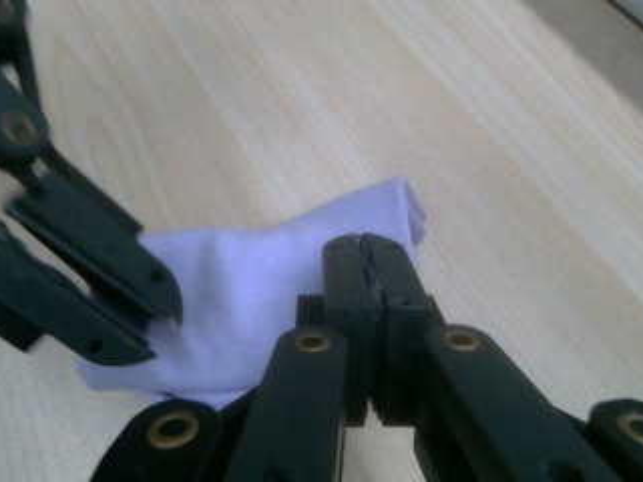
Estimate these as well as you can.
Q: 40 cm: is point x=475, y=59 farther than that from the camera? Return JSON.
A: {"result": false}
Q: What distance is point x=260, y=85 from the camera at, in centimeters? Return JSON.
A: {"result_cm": 17.2}
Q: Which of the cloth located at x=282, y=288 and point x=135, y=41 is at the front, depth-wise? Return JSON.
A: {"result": "cloth located at x=282, y=288"}
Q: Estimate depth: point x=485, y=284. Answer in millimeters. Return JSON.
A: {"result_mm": 138}
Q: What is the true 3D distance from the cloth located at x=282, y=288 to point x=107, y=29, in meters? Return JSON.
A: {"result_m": 0.156}
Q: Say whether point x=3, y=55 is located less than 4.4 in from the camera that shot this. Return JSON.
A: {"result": true}
